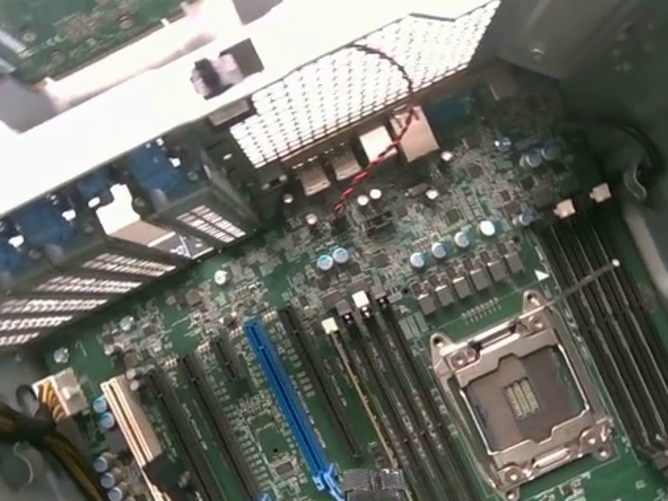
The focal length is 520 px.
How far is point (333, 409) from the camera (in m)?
0.280
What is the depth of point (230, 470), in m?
0.287
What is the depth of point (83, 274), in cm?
20.7
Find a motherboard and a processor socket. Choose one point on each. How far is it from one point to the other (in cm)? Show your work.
Motherboard: at (453, 324), depth ≈ 28.6 cm
Processor socket: at (529, 410), depth ≈ 28.5 cm
Gap across the image ≈ 6.4 cm
Depth gap = 28.6 - 28.5 = 0.1 cm
Total distance = √(gap across the image² + depth gap²) = √(6.4² + 0.1²) = 6.4 cm
